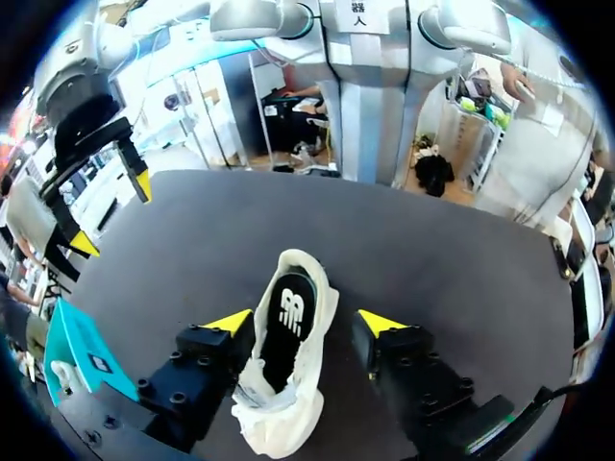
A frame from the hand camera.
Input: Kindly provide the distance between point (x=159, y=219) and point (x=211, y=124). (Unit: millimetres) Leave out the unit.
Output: 1444
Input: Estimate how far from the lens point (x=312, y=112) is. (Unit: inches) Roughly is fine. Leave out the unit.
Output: 64
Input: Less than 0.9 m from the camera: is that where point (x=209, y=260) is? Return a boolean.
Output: true
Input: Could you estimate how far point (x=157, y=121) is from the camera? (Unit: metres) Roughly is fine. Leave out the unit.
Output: 2.63
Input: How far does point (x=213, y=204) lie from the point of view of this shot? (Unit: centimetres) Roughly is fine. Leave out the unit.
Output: 50
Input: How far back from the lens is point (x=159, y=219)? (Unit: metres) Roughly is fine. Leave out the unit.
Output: 0.51
